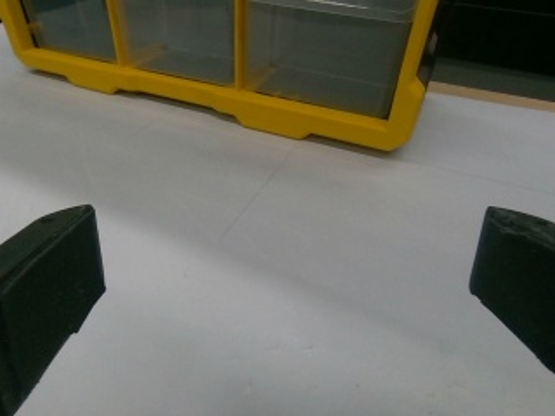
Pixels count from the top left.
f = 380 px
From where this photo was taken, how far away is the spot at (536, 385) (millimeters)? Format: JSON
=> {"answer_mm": 152}
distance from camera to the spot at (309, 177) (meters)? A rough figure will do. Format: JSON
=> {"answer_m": 0.26}
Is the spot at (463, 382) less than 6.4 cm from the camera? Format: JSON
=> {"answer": false}
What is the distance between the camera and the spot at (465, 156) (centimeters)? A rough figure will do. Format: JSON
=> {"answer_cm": 29}
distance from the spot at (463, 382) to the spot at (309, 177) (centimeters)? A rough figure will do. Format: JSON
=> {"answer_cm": 15}
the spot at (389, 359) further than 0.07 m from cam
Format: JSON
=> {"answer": true}
